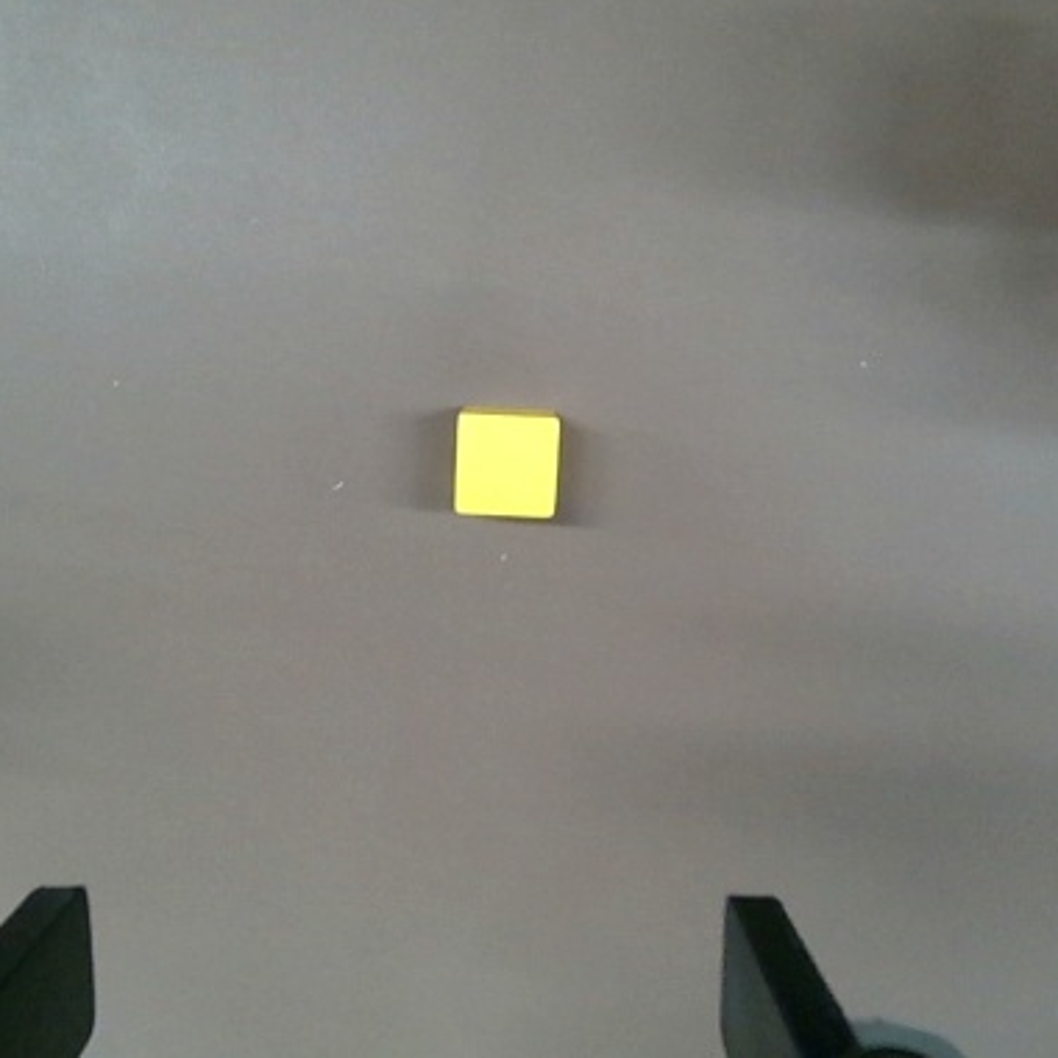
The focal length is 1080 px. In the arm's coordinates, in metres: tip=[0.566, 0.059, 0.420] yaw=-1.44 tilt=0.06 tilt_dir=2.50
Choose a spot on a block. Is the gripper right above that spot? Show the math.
Block: at (508, 466)
Where the gripper would land: (491, 518)
Offset right in the picture ≈ 0.010 m
Offset up in the picture ≈ 0.032 m
Picture right, in the arm's axes = (cos(yaw), sin(yaw)) = (cos(-1.44), sin(-1.44)) = (0.130, -0.991)
Picture up, in the arm's axes = (-sin(yaw), cos(yaw)) = (0.991, 0.130)
Move = offset right · picture right + offset up · picture up = 0.010 · (0.130, -0.991) + 0.032 · (0.991, 0.130) = (0.033, -0.006) m
Goal = tip + move = (0.566, 0.059) + (0.033, -0.006) = (0.599, 0.053) m
Distance to move = √(0.033² + (-0.006)²) = 0.034 m
Lined up (within 0.02 m)? 0.034 ≥ 0.02, so no
